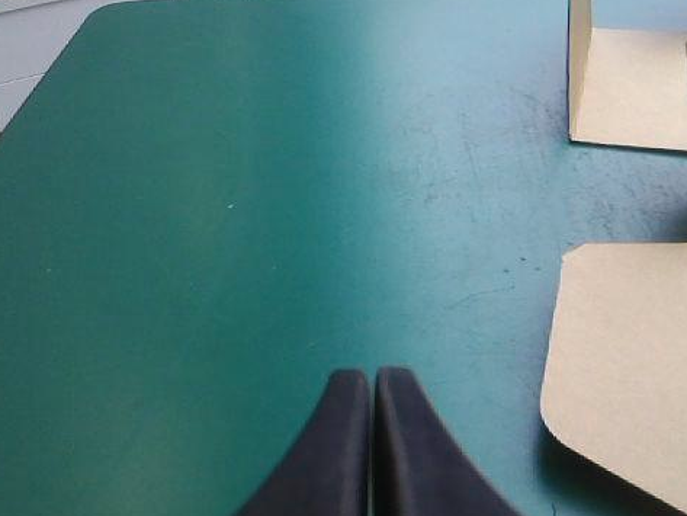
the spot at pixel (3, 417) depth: 35 centimeters.
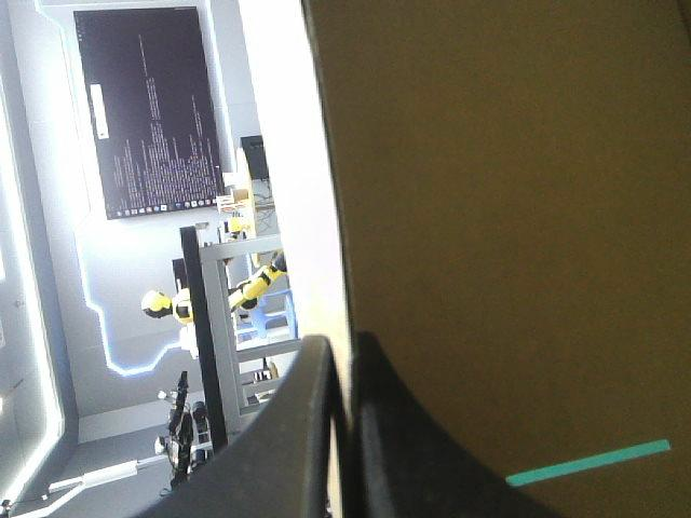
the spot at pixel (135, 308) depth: 555 centimeters.
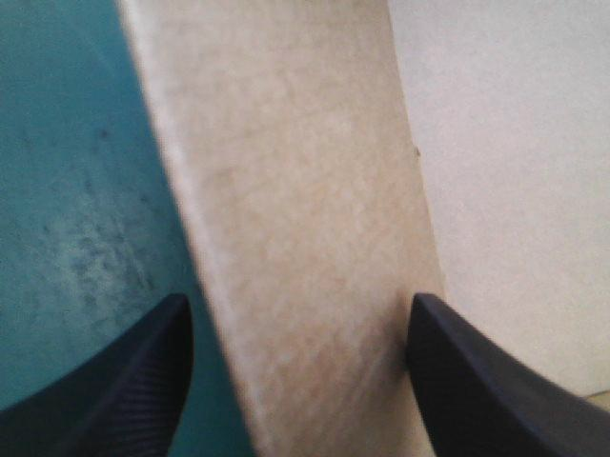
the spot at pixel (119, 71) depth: 17 centimeters.
